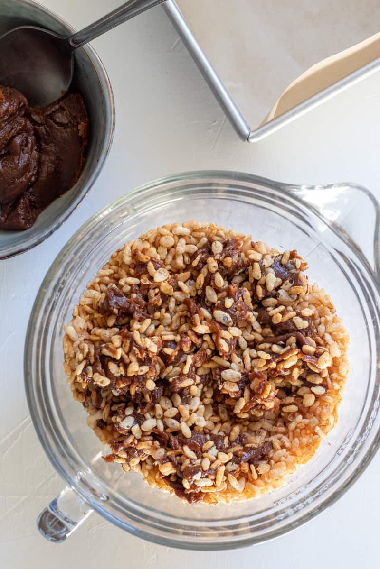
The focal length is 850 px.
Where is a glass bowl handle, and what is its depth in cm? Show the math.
Location: (62, 516)
Edges: (43, 536), (80, 497)
Apparent size = sqrt((80 - 43)^2 + (536 - 497)^2) = 54 px
Actual size ≈ 2.9 cm
Depth = focal length * actual size / apparent size = 850 * 2.9 / 54 = 45.6 cm
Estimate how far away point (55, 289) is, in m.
0.476
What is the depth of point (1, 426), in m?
0.519
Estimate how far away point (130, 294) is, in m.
0.448
